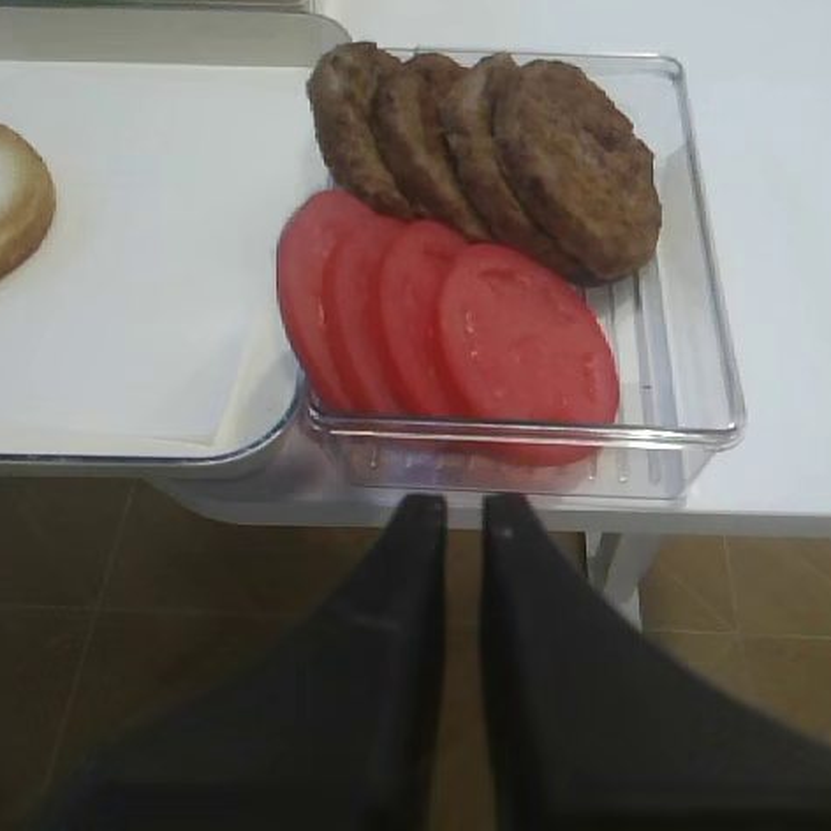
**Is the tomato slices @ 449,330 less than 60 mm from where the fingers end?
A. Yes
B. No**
B. No

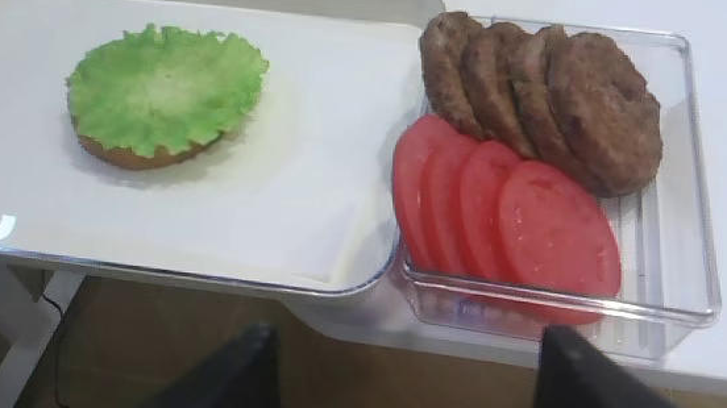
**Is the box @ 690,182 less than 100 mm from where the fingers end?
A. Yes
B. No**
B. No

